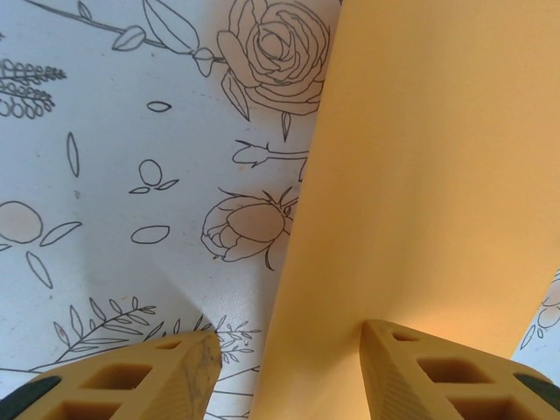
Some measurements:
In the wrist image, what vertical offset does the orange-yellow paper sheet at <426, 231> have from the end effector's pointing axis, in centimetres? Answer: A correction of 2.8cm up.
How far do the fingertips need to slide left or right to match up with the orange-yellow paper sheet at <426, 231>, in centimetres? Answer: Best guess: 3.7cm to the right.
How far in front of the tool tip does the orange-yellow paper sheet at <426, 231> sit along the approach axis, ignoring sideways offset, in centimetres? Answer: 1.0cm from the fingertips.
